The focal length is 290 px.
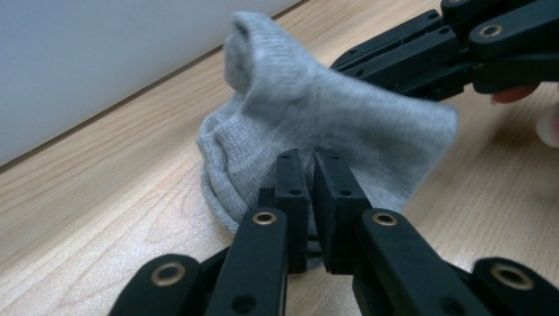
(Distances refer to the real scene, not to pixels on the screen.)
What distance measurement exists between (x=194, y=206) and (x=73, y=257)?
4.5 cm

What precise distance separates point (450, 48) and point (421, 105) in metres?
0.022

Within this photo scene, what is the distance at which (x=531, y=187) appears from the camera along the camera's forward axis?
0.428 feet

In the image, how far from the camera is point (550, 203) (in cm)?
12.6

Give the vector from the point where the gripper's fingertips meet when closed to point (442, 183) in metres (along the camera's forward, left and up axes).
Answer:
(0.016, -0.064, -0.005)

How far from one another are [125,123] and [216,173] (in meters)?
0.076

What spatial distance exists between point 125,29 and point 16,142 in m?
0.064

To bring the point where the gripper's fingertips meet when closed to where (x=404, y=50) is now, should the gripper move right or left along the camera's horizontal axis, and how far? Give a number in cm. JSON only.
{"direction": "right", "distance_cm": 2.9}

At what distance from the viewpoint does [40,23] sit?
0.097m

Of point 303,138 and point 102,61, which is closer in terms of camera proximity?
point 303,138

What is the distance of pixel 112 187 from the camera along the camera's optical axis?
0.386 feet

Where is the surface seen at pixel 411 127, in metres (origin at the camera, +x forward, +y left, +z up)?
(0.080, -0.037, 0.009)

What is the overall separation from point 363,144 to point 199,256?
0.228 ft

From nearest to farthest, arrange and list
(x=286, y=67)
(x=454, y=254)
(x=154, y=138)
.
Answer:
(x=286, y=67) < (x=454, y=254) < (x=154, y=138)

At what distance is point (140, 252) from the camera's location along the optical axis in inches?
4.07

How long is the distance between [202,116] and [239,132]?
6.1 centimetres

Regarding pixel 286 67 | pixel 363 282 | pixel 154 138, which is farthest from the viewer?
pixel 154 138

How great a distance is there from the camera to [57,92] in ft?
0.377

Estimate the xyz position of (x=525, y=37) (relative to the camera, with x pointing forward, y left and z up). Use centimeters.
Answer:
(7.4, -6.5, 3.2)

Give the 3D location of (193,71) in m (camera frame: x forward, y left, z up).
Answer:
(0.162, 0.048, 0.049)

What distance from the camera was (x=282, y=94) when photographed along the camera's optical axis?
0.276 feet

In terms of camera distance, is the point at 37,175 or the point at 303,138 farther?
the point at 37,175

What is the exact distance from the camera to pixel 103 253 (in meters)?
0.102

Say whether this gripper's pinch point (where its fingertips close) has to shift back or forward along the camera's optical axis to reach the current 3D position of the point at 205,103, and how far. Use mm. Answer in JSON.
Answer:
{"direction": "forward", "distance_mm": 36}

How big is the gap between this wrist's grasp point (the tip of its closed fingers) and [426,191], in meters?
0.057

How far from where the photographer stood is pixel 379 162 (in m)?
0.090

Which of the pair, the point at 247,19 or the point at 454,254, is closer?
the point at 247,19
